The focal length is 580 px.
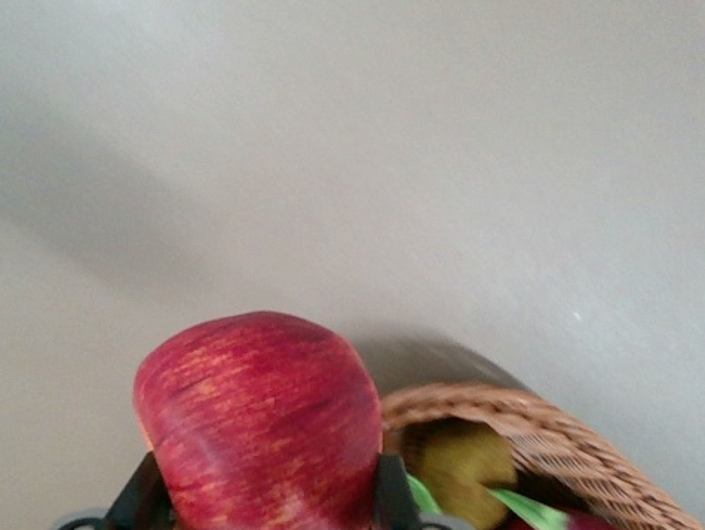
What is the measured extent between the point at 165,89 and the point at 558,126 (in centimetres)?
24.1

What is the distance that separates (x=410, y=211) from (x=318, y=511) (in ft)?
0.85

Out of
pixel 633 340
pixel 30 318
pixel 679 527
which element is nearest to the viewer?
pixel 679 527

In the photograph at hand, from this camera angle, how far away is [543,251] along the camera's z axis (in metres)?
0.38

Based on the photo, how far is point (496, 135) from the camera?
36.3 centimetres

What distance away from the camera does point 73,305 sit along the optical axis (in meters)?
0.36

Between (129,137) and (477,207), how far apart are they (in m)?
0.22

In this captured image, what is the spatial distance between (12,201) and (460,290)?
0.29m

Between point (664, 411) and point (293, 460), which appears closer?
point (293, 460)

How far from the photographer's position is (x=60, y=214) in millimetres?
353

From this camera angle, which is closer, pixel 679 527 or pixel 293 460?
pixel 293 460

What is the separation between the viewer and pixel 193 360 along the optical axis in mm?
139

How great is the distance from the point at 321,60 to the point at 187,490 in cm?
28.4

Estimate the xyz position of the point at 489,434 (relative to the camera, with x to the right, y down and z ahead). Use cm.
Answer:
(8.1, 10.1, 34.7)

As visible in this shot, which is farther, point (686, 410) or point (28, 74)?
point (686, 410)

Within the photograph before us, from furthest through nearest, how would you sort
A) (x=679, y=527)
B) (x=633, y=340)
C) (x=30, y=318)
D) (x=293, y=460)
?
(x=633, y=340) → (x=30, y=318) → (x=679, y=527) → (x=293, y=460)

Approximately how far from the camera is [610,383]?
1.283ft

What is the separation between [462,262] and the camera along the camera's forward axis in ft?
1.23

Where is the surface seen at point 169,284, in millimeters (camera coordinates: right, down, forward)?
(-118, 13, 365)

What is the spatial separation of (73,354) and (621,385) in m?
0.36

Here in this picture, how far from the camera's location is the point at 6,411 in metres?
0.37

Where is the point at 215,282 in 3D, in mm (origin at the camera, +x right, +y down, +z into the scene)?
(-88, 12, 366)

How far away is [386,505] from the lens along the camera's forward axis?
0.13m
